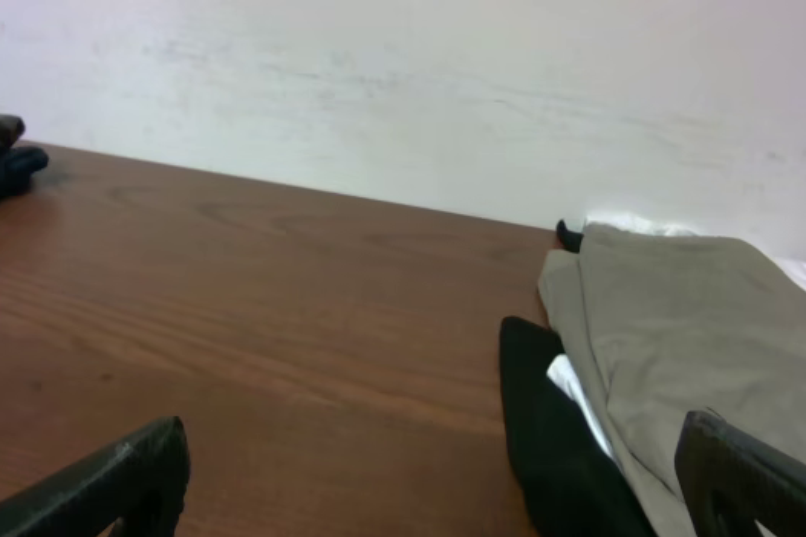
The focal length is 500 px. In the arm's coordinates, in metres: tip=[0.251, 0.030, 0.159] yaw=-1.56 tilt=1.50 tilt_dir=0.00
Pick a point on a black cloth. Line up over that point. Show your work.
Black cloth: at (557, 444)
Spot straight below the gripper: below the image
Gap right in the image ≈ 0.095 m
Gap up in the image ≈ 0.156 m
Image right, in the arm's axes = (cos(yaw), sin(yaw)) = (cos(-1.56), sin(-1.56)) = (0.011, -1.000)
Image up, in the arm's axes = (-sin(yaw), cos(yaw)) = (1.000, 0.011)
Move = gap right * image right + gap up * image up = 0.095 * (0.011, -1.000) + 0.156 * (1.000, 0.011) = (0.157, -0.093) m
New position = tip + move = (0.251, 0.030) + (0.157, -0.093) = (0.408, -0.063) m
Distance to move = sqrt(0.157^2 + (-0.093)^2) = 0.182 m
Already lined up (within 0.02 m)? 0.182 >= 0.02, so no
